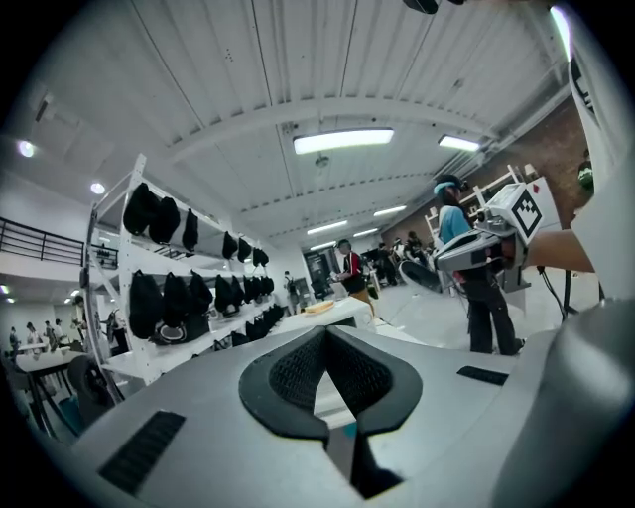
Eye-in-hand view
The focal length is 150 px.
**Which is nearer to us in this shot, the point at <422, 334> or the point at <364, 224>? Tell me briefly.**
The point at <422, 334>, by the look of it.

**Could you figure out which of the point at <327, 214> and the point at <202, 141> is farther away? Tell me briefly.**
The point at <327, 214> is further away.

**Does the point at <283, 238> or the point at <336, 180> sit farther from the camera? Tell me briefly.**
That would be the point at <283, 238>.

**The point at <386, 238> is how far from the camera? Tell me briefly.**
Close to 18.1ft.

